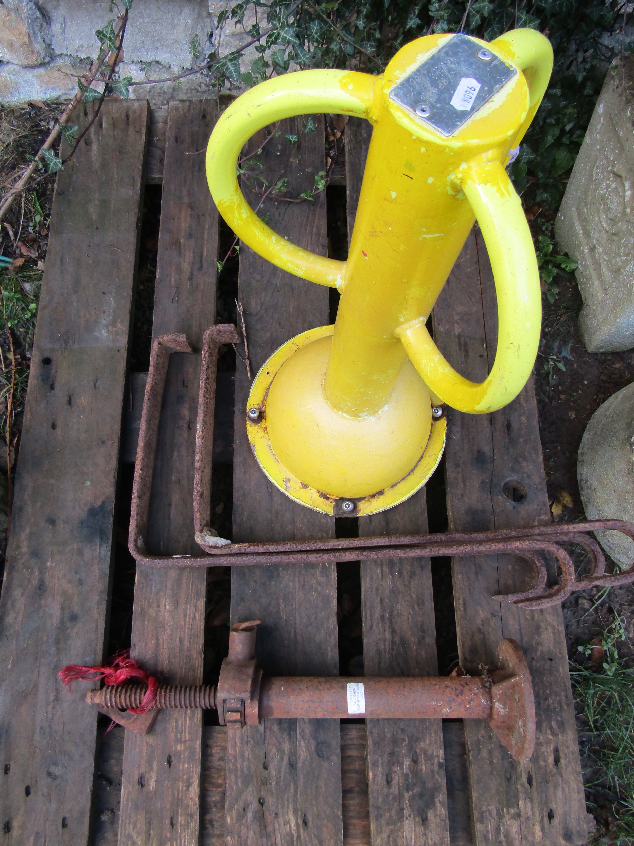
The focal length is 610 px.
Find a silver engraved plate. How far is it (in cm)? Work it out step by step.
Location: (451, 84)
Endpoints: (404, 107), (499, 58)
Span in the image = √((499 − 404)² + (107 − 58)²) = 107 px
Real span ≈ 7.9 cm
Depth = focal length × real span / span in the image = 610 × 7.9 / 107 = 45.0 cm
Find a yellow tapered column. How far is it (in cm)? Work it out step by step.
Location: (393, 264)
Endpoints: (332, 511), (451, 37)
Span in the image = √((451 − 332)² + (511 − 37)²) = 489 px
Real span ≈ 44.3 cm
Depth = focal length × real span / span in the image = 610 × 44.3 / 489 = 55.3 cm
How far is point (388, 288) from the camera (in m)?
0.598
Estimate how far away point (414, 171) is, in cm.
46.6
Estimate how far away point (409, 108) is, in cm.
44.3
